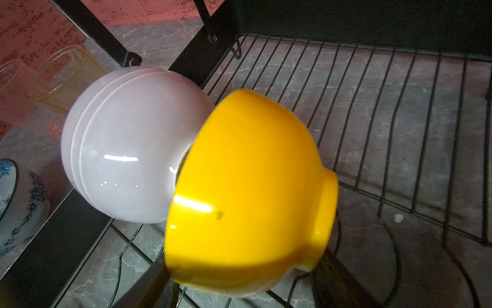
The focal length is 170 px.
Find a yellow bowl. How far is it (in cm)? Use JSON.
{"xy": [247, 192], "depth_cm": 6.0}
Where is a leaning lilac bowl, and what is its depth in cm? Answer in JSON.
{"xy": [125, 149], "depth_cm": 8.9}
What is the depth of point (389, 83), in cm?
17.8
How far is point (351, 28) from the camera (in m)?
0.174
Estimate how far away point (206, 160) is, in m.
0.062
